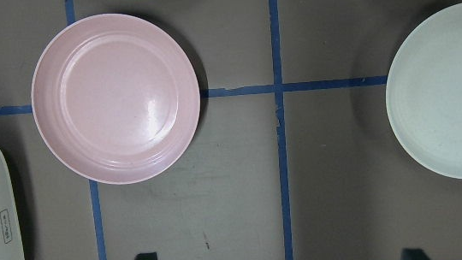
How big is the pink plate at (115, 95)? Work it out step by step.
Real span ≈ 20.1 cm
Edges: (115, 14), (115, 183)
Apparent span = 183 - 14 = 169 px
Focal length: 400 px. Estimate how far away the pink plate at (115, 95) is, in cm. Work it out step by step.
Depth = focal length · real span / apparent span = 400 · 20.1 / 169 = 47.6 cm
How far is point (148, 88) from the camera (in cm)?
48.2
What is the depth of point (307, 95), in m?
0.480
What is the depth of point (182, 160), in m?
0.497
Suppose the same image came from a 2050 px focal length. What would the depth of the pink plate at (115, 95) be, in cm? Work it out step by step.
Depth = focal length · real span / apparent span = 2050 · 20.1 / 169 = 243.8 cm
